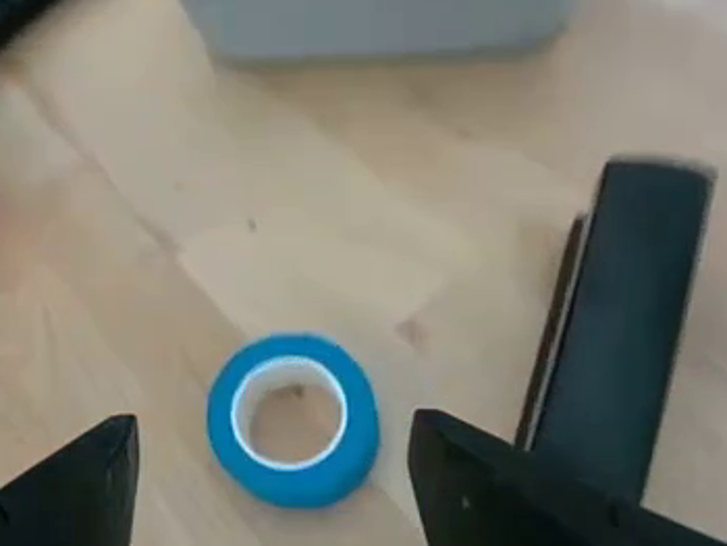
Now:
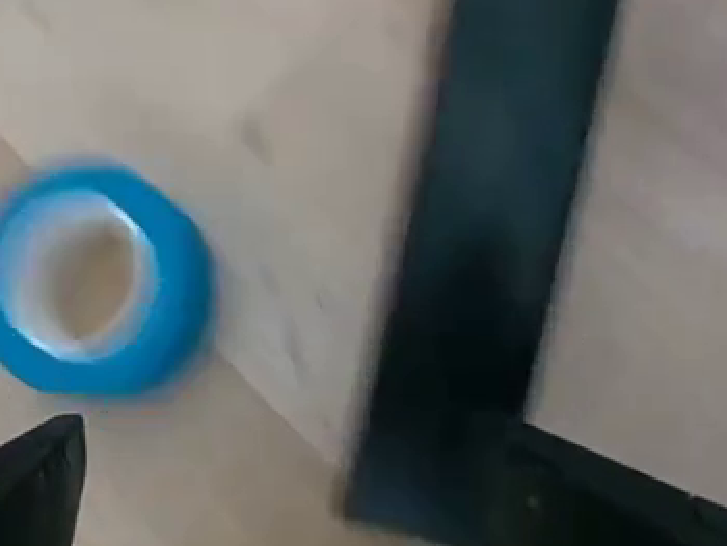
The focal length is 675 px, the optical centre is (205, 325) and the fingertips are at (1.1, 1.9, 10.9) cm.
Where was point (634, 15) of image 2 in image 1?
[700, 281]
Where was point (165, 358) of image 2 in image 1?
[346, 480]
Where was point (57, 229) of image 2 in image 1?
[274, 375]
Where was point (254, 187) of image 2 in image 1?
[413, 371]
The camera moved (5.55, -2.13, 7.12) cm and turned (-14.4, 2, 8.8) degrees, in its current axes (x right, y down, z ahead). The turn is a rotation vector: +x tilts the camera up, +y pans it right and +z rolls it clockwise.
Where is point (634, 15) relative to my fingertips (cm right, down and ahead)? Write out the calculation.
Match in image 1: (700, 281)
Lens distortion: small, but the parallax is too slight for a reliable depth
Depth by eye ≈ 16.3 cm
Right of the camera ≈ 10.5 cm
Down from the camera ≈ -7.6 cm
Offset = (right, down, depth) - fingertips = (10.5, -7.6, 16.3) - (1.1, 1.9, 10.9) = (9.4, -9.5, 5.4) cm
If I closed now, would that point be between the fingertips? no
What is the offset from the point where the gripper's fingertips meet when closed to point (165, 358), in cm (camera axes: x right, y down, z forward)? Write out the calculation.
Match in image 1: (346, 480)
Lens distortion: small
With the camera's turn undone = (346, 480) rotated by (14.4, -2, -8.8) degrees = (327, 287)
Parallax in x = 327 - 165 = 162 px
Pixels from centre = 327 - 205 = 122 px
Depth = (focal length * move right - pixels from centre * move ahead) / parallax = (675 * 5.55 - 122 * 7.12) / 162 = (3746.25 - 868.64) / 162 = 2877.61 / 162 = 17.8 cm
Right of the camera = (x - centre x) * depth / focal length = (165 - 205) * 17.8 / 675 = -1.1 cm
Down from the camera = (y - centre y) * depth / focal length = (358 - 325) * 17.8 / 675 = 0.9 cm
Offset = (right, down, depth) - fingertips = (-1.1, 0.9, 17.8) - (1.1, 1.9, 10.9) = (-2.2, -1.0, 6.9) cm
If I closed now, would that point be between the fingertips? no
